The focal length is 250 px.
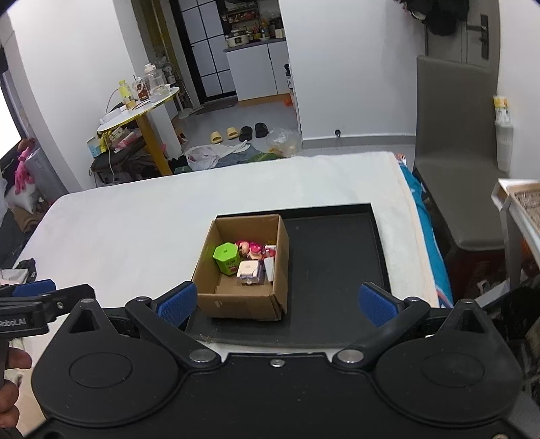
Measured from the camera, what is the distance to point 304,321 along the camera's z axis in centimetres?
43.3

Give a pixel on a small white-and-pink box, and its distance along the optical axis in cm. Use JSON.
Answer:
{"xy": [248, 270], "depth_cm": 47.7}

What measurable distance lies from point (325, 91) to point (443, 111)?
939 millimetres

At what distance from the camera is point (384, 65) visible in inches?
48.43

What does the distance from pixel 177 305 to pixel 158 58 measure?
3.399m

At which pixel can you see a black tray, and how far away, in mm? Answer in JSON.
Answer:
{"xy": [333, 256], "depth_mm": 527}

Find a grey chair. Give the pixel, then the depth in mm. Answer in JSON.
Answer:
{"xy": [455, 152], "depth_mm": 721}

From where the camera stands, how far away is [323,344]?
0.386 meters

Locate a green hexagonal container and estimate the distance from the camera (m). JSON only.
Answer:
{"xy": [226, 257], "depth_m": 0.492}

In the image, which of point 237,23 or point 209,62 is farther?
point 209,62

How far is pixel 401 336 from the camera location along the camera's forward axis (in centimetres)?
6.5

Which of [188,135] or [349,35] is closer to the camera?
[349,35]

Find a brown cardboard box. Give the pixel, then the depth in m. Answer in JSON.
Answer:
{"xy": [236, 305], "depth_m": 0.398}

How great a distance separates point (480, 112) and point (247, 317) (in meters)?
0.986

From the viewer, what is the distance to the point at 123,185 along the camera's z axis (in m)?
0.970

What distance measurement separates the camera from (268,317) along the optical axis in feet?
1.364

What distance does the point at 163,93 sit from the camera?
110.7 cm

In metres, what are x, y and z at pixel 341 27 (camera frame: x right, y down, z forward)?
(0.364, -1.142, 1.104)

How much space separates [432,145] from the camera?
28.69 inches

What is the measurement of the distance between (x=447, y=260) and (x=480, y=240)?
0.346 feet

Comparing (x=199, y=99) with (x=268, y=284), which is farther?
(x=199, y=99)

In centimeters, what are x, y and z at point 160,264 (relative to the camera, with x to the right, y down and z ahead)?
(-30.6, 10.4, 59.8)
